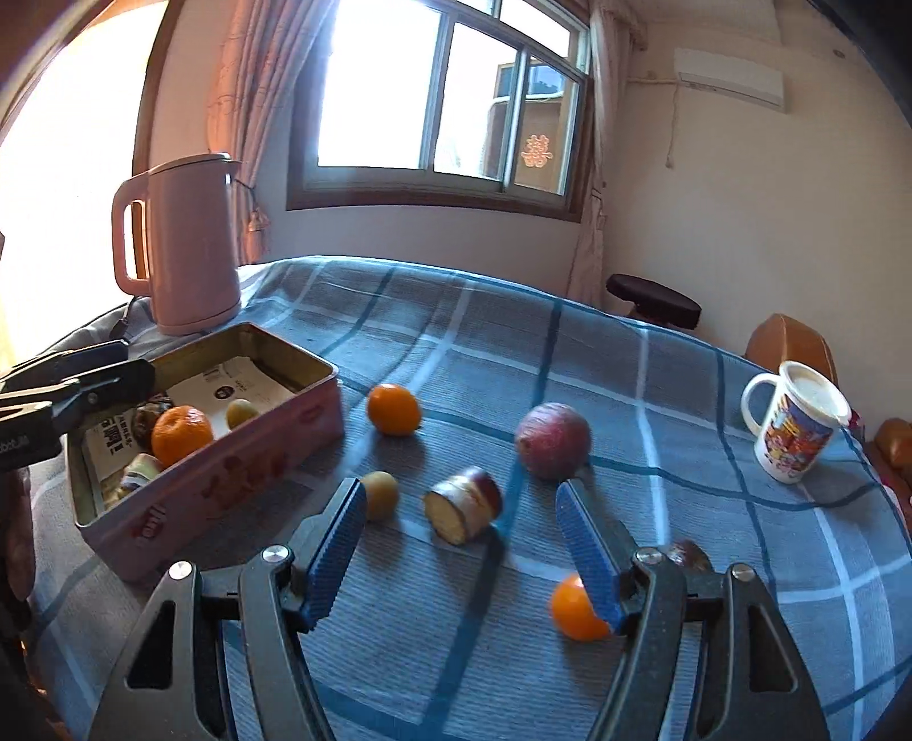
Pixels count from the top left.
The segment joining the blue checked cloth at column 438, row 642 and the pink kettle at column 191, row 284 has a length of 46 centimeters.
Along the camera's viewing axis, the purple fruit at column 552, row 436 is 21 centimeters out.
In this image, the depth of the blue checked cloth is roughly 13 centimeters.
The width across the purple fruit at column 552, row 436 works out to 5 centimeters.
